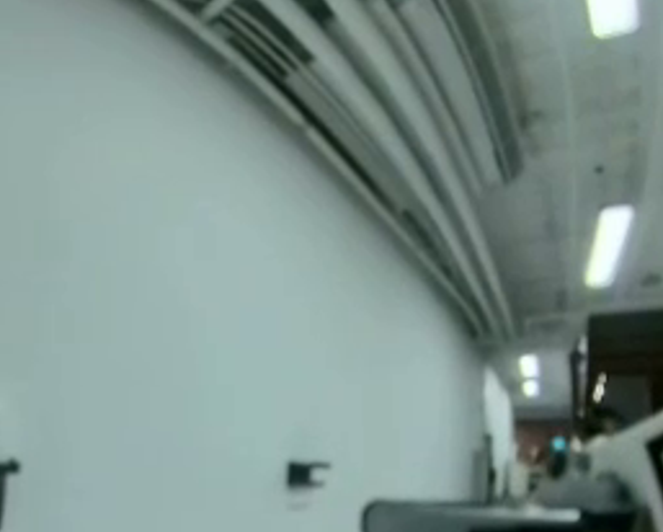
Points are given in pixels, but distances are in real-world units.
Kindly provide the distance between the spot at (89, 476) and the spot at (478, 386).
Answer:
approx. 4.84 metres
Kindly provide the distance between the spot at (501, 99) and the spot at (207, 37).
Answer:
approx. 1.34 metres
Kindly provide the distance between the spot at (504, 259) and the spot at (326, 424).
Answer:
approx. 2.97 metres
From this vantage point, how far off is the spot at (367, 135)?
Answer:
approx. 2.03 metres
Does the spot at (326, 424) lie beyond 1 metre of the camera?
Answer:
yes
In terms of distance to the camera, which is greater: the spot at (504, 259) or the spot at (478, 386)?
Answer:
the spot at (478, 386)
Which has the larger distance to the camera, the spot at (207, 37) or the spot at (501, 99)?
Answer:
the spot at (501, 99)
